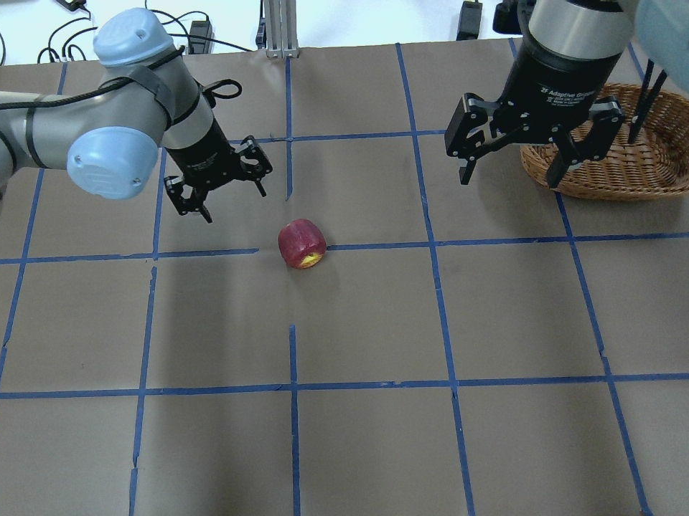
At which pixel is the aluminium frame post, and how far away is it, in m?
(281, 16), 0.971 m
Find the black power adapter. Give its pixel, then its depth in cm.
(470, 19), 115.5 cm
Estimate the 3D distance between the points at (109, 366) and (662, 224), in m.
0.971
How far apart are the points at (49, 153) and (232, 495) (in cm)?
52.9
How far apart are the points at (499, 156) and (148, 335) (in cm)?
71.6
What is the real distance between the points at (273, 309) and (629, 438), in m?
0.560
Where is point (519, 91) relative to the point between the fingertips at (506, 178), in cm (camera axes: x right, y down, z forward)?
-4.2, -5.6, -11.7
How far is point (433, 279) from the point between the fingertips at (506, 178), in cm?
32.2
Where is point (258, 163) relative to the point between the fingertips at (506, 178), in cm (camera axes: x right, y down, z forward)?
-27.7, -4.7, 16.8
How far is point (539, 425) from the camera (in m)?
0.745
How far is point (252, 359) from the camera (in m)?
0.805
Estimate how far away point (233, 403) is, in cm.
77.8
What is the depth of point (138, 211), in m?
0.938
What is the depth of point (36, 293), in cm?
87.4
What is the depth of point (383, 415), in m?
0.764
